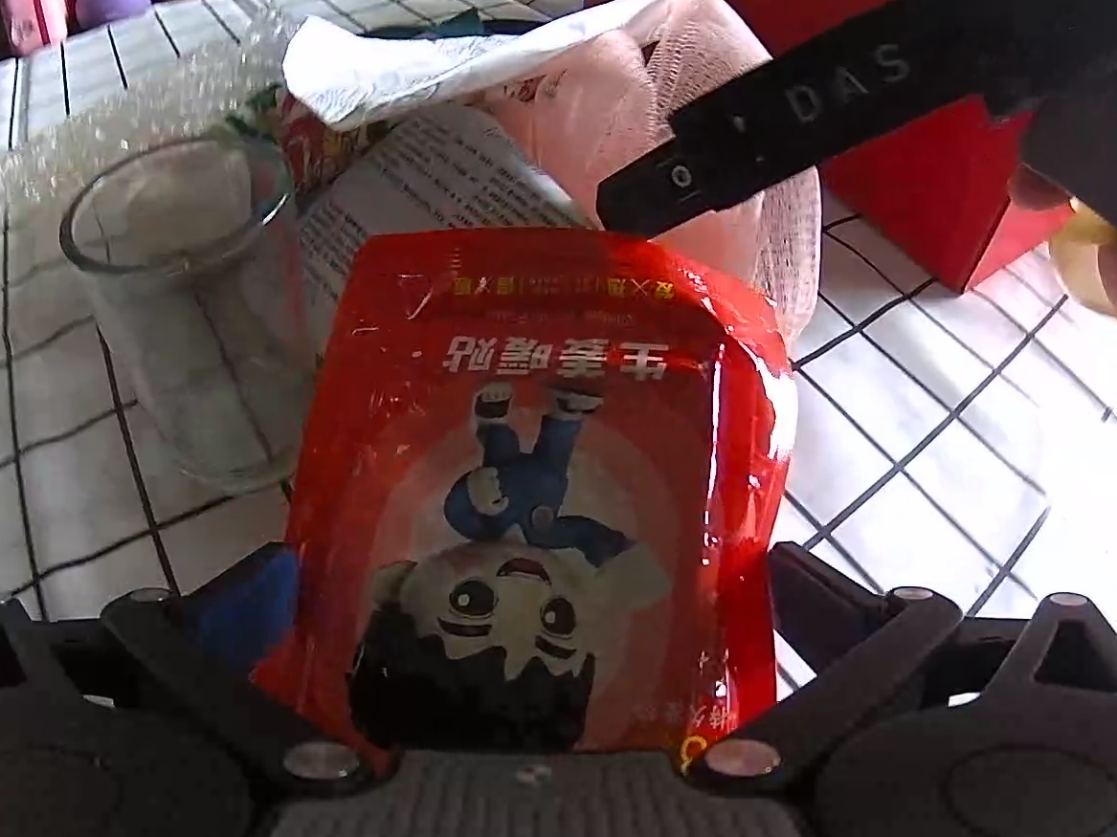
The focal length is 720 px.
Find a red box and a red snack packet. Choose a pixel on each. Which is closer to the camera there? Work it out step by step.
Red box: at (930, 183), depth: about 25.0 cm
Red snack packet: at (552, 425), depth: about 13.0 cm
Compare the depths: 13.0 < 25.0
Closer to the camera: red snack packet
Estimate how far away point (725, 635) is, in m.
0.11
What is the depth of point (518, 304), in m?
0.14
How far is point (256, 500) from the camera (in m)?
0.18
